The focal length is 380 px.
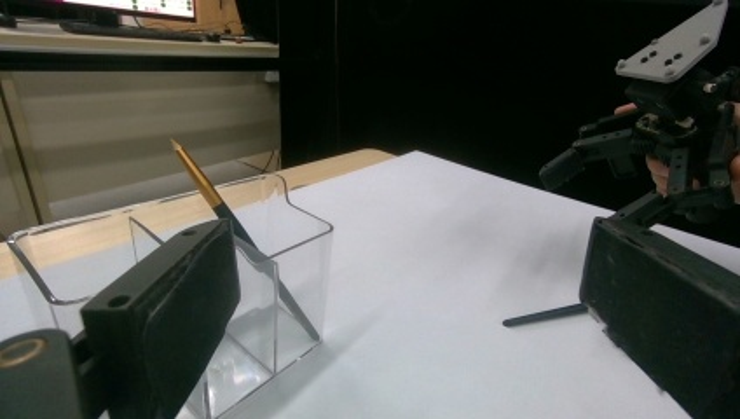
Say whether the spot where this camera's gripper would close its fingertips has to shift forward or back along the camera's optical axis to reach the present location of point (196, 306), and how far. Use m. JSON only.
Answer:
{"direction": "back", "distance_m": 0.038}

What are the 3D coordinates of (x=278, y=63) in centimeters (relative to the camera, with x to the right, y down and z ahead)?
(-31.6, -49.9, 129.1)

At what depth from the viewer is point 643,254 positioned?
7.0 cm

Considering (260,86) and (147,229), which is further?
(260,86)

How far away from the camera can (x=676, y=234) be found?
0.478 m

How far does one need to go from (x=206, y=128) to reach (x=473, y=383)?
1.644m

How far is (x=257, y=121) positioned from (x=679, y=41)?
5.790 ft

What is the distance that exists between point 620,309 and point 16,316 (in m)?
0.318

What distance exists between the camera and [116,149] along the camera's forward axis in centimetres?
133.5

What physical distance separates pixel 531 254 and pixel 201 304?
376mm

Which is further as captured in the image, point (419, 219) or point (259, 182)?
point (419, 219)

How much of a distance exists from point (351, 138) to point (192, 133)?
662 mm

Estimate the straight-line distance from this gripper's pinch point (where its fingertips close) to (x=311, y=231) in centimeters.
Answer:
12.1

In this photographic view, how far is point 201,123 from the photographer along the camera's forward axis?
1587 millimetres

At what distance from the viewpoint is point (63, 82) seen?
3.770 ft

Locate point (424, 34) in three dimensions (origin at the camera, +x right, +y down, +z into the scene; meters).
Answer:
(0.193, -0.625, 1.342)

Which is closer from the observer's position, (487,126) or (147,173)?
(487,126)

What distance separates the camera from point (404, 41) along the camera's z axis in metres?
1.398

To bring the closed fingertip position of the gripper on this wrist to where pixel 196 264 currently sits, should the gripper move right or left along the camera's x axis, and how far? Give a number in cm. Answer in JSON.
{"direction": "left", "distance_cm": 4.4}

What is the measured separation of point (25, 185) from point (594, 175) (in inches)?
66.95

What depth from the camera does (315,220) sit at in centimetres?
22.3

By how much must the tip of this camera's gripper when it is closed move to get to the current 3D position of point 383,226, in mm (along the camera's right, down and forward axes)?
(4, 10, 297)

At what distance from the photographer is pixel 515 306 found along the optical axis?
31.2 centimetres

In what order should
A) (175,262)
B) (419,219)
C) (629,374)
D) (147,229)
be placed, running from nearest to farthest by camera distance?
(175,262), (147,229), (629,374), (419,219)

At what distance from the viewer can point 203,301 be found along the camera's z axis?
78mm

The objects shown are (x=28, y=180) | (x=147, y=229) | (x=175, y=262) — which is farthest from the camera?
(x=28, y=180)

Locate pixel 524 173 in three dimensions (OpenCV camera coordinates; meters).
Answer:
(0.499, -0.117, 1.228)
